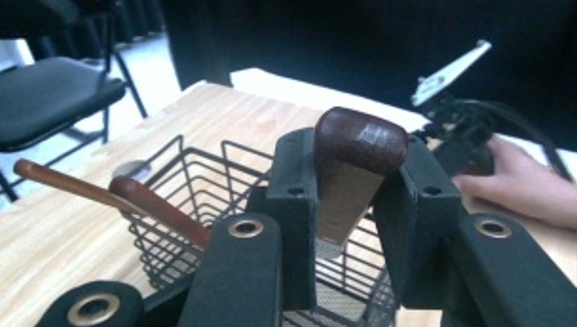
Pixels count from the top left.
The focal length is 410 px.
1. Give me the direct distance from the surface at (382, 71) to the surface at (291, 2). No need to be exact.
0.41 m
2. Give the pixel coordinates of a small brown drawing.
small brown drawing not found
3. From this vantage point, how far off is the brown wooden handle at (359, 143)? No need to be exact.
0.08 m
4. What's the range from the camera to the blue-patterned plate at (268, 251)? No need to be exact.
no blue-patterned plate in view
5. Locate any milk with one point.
no milk in view
